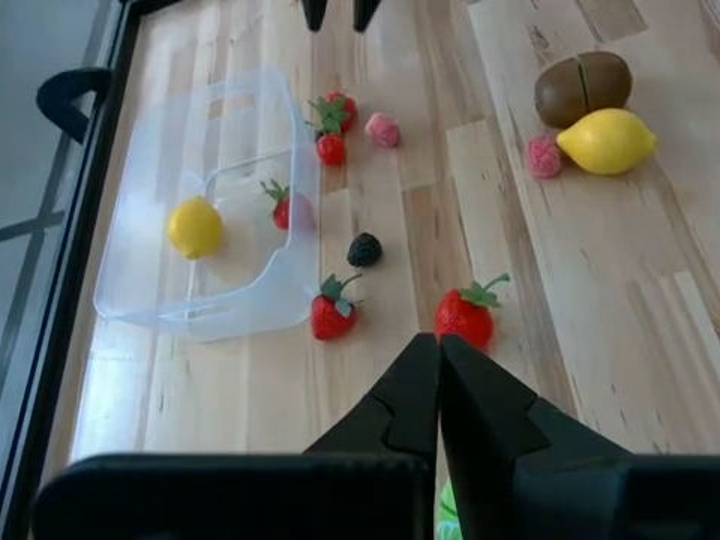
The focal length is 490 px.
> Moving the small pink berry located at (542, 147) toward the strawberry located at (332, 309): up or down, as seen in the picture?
down
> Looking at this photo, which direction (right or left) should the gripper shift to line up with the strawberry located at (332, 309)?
left
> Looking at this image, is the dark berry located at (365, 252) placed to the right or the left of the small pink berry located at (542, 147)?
left
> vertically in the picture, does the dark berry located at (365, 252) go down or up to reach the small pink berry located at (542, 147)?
up
